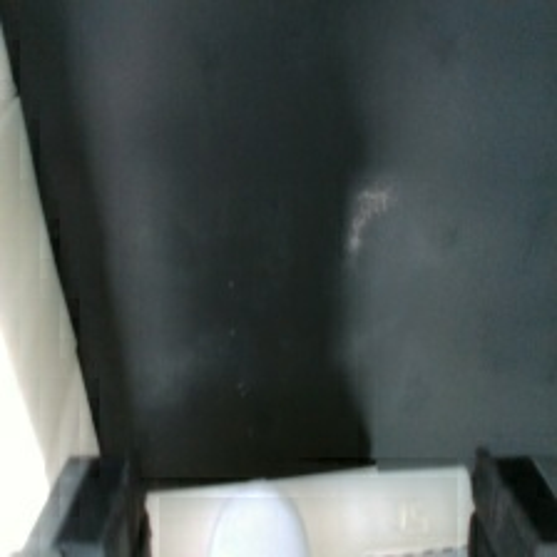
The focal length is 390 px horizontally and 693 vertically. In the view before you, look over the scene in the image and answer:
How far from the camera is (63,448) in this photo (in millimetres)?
113

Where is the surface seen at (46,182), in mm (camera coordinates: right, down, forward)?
(-69, -15, 114)

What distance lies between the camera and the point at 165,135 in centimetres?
11.3

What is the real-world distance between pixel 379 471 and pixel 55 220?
5.39 inches

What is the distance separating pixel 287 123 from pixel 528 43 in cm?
7.2

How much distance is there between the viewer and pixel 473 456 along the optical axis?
17.9 centimetres

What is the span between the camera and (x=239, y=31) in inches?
4.14

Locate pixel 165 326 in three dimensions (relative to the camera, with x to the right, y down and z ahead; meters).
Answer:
(-0.041, 0.010, 0.136)

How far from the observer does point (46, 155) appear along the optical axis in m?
0.11

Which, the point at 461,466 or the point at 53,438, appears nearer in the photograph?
the point at 53,438

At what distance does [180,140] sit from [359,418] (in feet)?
0.32

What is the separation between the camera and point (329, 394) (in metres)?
0.16

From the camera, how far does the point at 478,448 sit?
0.18 meters

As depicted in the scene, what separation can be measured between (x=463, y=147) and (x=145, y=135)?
0.10m

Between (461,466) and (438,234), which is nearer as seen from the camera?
(438,234)

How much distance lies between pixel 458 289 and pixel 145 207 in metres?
0.11

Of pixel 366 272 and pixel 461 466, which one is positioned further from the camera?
pixel 461 466

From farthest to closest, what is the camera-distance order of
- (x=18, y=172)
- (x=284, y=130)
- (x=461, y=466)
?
(x=461, y=466) > (x=284, y=130) > (x=18, y=172)

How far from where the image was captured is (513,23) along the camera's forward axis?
112 mm

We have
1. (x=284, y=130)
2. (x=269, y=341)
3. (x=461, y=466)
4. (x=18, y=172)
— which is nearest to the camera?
(x=18, y=172)

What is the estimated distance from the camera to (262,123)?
0.12 metres

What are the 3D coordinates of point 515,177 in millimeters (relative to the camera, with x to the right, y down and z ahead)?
(77, -18, 131)

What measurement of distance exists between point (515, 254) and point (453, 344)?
28 millimetres
